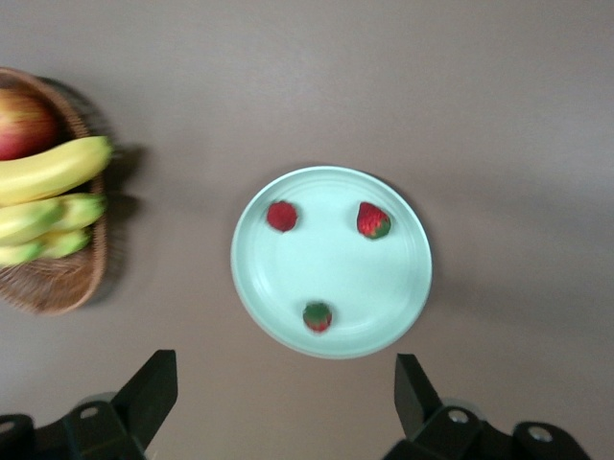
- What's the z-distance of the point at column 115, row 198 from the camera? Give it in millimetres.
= 426
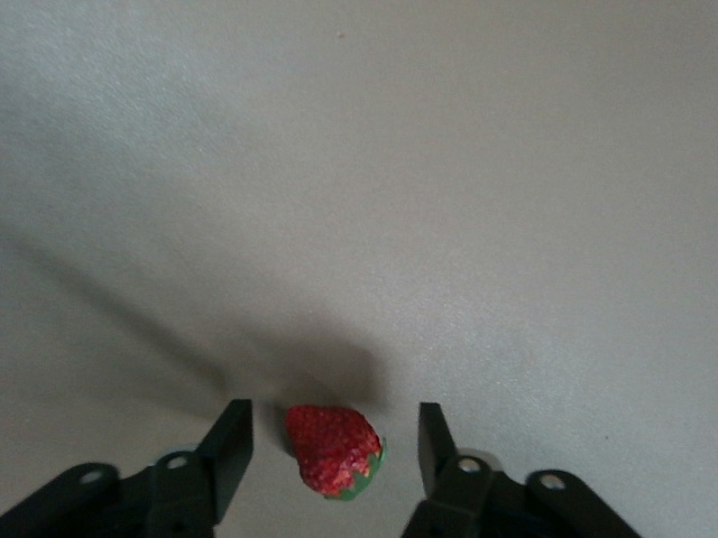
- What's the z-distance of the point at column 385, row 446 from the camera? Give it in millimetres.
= 174
